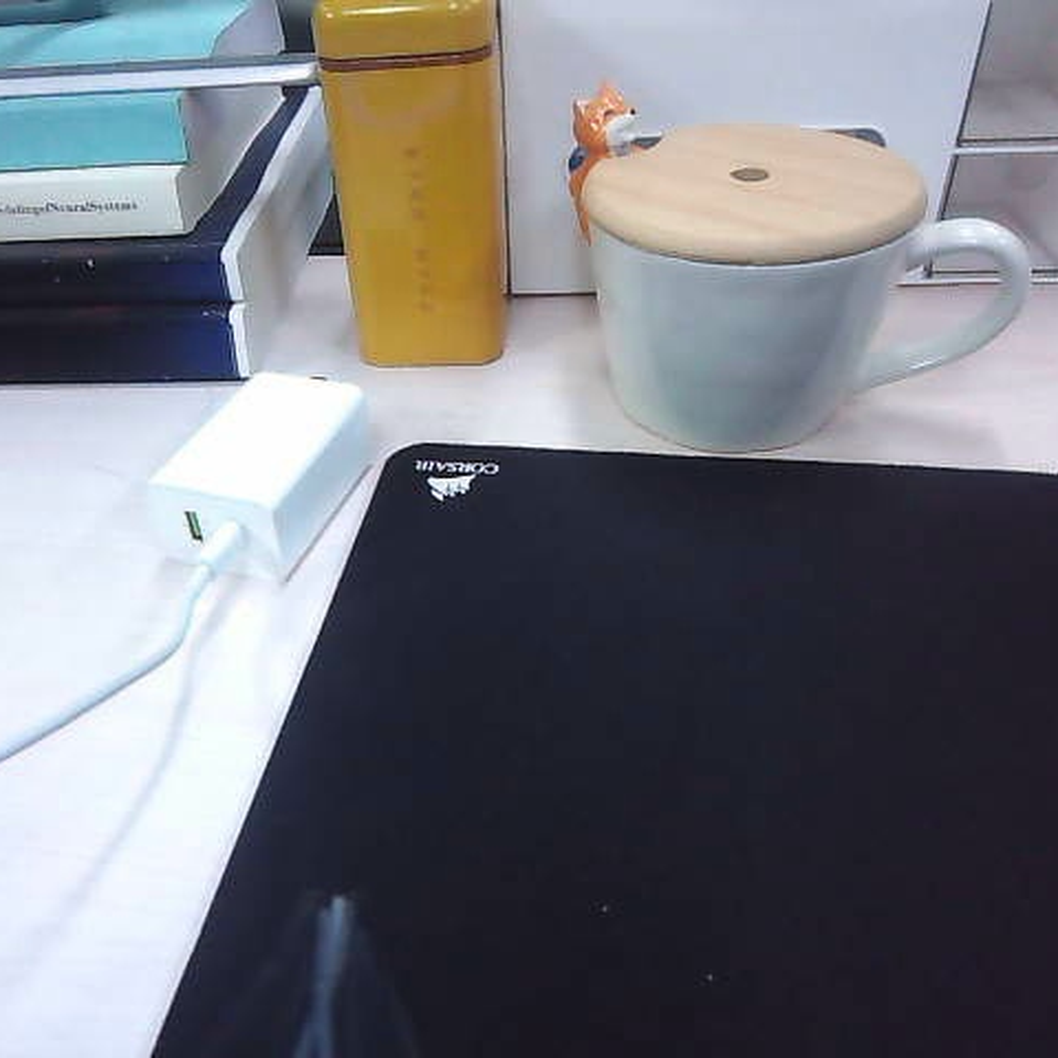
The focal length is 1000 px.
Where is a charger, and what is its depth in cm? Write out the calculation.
Position in the image: (272, 463)
Edges: (203, 426), (329, 519)
Span in the image = √((329 − 203)² + (519 − 426)²) = 157 px
Real span ≈ 5.1 cm
Depth = focal length × real span / span in the image = 1000 × 5.1 / 157 = 32.5 cm
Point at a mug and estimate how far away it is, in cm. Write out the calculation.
Position in the image: (732, 358)
Edges: (606, 339), (998, 332)
Span in the image = √((998 − 606)² + (339 − 332)²) = 392 px
Real span ≈ 12.5 cm
Depth = focal length × real span / span in the image = 1000 × 12.5 / 392 = 31.9 cm
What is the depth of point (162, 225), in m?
0.40
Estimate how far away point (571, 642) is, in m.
0.27
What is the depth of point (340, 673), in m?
0.27
